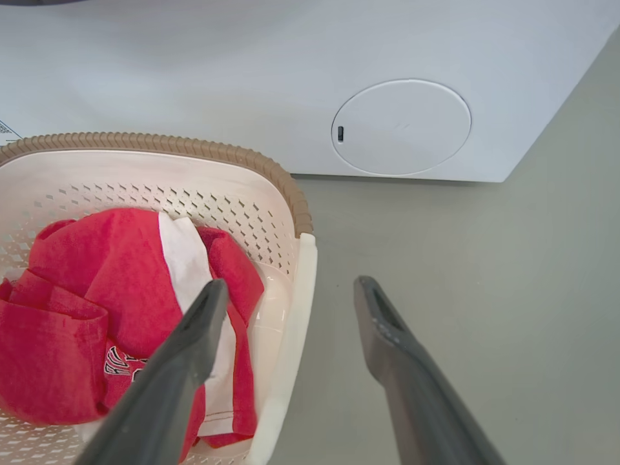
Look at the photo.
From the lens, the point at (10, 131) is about 32 cm away.
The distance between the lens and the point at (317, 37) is 19 cm.
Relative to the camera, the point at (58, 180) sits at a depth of 24 cm.
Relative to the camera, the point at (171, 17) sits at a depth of 18 cm.
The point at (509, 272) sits 29 cm from the camera.
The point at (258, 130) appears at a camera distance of 27 cm.
